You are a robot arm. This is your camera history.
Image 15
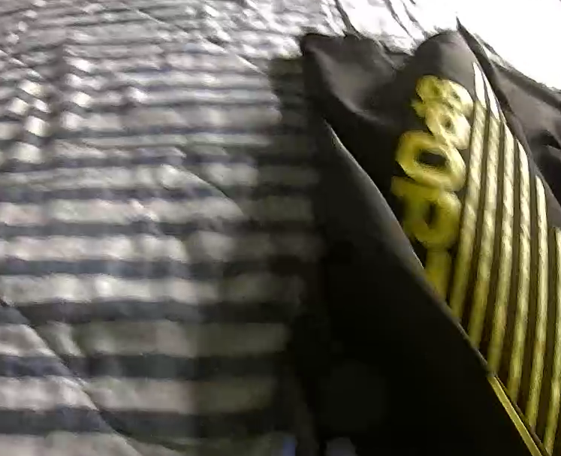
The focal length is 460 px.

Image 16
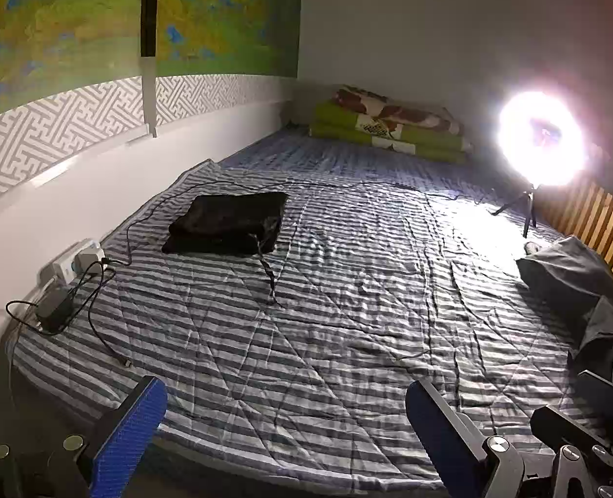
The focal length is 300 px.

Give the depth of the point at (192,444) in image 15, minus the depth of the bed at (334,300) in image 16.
-0.374 m.
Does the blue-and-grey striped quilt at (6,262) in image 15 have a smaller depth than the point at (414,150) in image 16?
Yes.
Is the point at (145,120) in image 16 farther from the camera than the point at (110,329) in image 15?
Yes.
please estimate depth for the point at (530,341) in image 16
Roughly 0.453 m.
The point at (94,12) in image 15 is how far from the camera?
Roughly 0.366 m.
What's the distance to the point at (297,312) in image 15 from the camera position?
Roughly 0.195 m.
